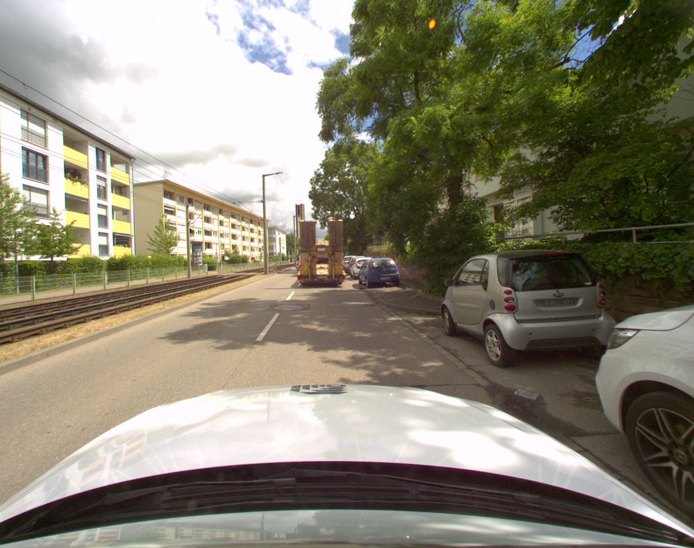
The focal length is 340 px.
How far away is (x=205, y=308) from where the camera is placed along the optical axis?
1026cm

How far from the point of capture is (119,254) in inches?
1320

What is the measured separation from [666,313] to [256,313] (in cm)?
831

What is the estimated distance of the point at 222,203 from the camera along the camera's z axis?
73222 mm

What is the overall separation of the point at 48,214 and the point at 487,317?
28082 mm

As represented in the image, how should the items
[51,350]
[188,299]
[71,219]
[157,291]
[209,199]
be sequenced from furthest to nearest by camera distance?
[209,199]
[71,219]
[157,291]
[188,299]
[51,350]

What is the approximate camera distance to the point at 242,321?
328 inches

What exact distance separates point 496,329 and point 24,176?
31616mm

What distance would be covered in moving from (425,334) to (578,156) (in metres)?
4.86

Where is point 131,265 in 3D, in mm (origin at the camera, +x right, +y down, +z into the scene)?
(-20572, -783, 30298)

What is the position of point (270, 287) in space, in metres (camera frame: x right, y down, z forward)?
(-4.11, 0.73, 17.66)

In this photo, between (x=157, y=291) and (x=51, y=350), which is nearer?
(x=51, y=350)

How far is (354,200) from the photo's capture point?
39.2m

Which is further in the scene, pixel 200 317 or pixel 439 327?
pixel 200 317

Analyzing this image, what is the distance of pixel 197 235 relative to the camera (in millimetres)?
62893

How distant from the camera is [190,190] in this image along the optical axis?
5829 cm

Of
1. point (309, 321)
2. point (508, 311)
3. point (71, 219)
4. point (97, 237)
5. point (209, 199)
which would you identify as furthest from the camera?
point (209, 199)

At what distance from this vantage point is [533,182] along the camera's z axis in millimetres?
7979

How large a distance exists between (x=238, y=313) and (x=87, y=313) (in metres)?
6.14

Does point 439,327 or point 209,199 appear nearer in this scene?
point 439,327

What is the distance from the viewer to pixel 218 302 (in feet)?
38.1

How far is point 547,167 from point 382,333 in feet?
14.8

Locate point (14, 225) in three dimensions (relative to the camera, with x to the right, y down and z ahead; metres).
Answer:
(-18.57, -2.64, 17.02)
